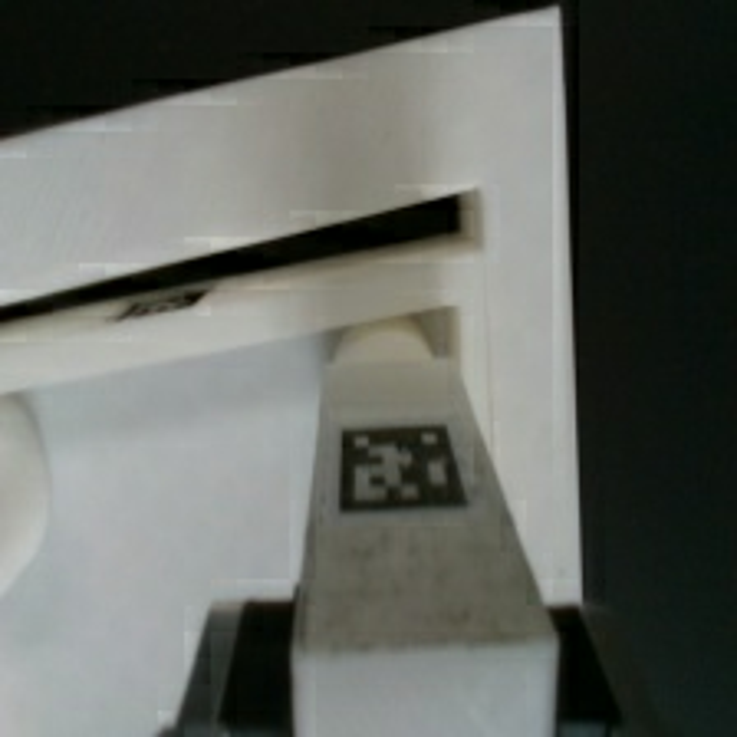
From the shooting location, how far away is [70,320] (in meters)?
0.12

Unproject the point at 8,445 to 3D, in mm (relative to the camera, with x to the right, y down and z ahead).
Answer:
(-100, 13, 142)

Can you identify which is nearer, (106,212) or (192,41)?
(106,212)

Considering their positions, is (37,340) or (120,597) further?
(120,597)

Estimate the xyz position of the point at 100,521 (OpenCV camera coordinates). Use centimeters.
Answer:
(-7.9, 2.6, 15.1)

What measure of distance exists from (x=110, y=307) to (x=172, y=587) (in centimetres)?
5.2

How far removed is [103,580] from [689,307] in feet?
0.58

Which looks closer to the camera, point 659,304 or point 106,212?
point 106,212

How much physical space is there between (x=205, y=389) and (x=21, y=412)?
1.96 inches

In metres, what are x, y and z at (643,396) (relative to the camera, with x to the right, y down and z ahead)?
(0.080, 0.006, 0.155)

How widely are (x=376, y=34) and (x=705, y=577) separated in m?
0.14

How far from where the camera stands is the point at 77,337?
0.12 metres

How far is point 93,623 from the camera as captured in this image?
155mm

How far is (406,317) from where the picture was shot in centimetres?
13.5

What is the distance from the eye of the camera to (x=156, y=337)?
0.12 m

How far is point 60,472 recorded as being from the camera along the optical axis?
0.15 m

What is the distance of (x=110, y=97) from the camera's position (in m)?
0.14

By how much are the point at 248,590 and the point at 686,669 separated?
139 millimetres

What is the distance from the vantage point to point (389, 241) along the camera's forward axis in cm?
14.1

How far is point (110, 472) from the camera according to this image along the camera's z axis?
0.490 feet
